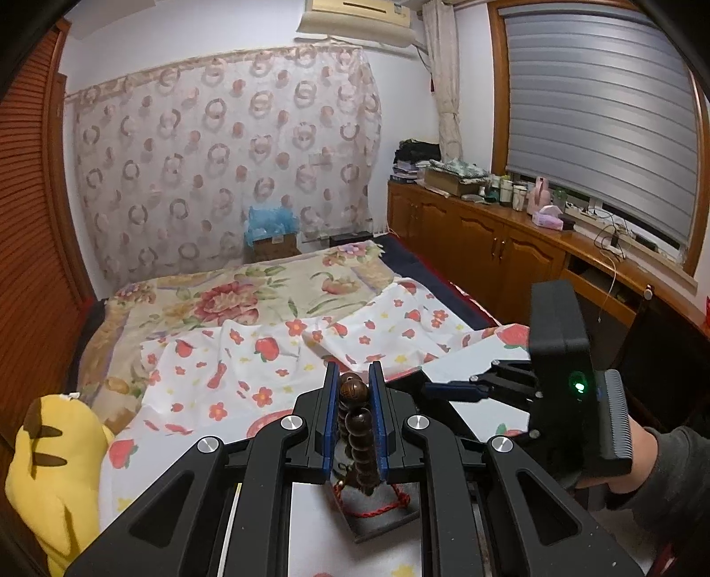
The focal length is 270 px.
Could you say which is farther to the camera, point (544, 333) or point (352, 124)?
point (352, 124)

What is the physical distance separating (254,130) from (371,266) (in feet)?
4.191

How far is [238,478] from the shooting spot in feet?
0.204

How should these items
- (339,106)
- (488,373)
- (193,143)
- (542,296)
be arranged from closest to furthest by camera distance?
1. (542,296)
2. (488,373)
3. (193,143)
4. (339,106)

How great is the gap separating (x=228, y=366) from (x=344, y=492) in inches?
20.38

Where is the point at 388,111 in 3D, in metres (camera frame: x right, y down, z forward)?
(0.263, -1.506, 1.765)

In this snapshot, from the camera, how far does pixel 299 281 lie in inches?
44.48

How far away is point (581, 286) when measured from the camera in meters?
0.911

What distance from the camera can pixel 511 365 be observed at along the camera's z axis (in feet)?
0.684

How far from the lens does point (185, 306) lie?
0.955m

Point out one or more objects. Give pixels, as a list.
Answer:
- brown wooden bead bracelet (355, 426)
- yellow plush toy (53, 466)

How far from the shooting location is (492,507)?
0.156 ft

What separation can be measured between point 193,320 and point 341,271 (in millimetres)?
658

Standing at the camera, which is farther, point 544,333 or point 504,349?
point 504,349

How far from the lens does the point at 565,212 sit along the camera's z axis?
46.98 inches

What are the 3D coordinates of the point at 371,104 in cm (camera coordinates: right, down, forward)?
(12.4, -149.7, 167.1)

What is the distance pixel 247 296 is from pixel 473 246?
126.4 centimetres

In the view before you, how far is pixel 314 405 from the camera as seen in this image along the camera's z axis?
0.088 metres
